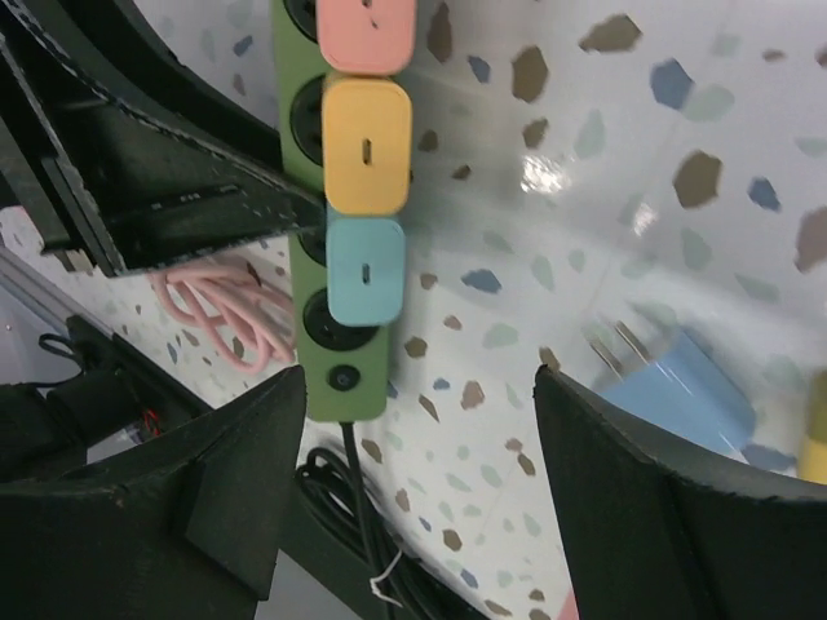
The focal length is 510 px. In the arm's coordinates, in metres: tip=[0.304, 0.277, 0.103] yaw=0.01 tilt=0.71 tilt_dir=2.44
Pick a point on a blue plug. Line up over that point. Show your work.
Blue plug: pixel (676, 390)
Going straight down, the gripper lands at: (538, 282)
Error right in the picture ≈ 0.064 m
Error up in the picture ≈ -0.020 m
Picture right, in the arm's axes = (cos(yaw), sin(yaw)) = (cos(0.01), sin(0.01)) = (1.000, 0.010)
Picture up, in the arm's axes = (-sin(yaw), cos(yaw)) = (-0.010, 1.000)
Move = error right × picture right + error up × picture up = 0.064 × (1.000, 0.010) + (-0.020) × (-0.010, 1.000) = (0.064, -0.019) m
Target = tip + move = (0.304, 0.277) + (0.064, -0.019) = (0.368, 0.258) m
Length of the move = √(0.064² + (-0.019)²) = 0.067 m
Lined up before the move (within 0.02 m)? 0.067 ≥ 0.02, so no
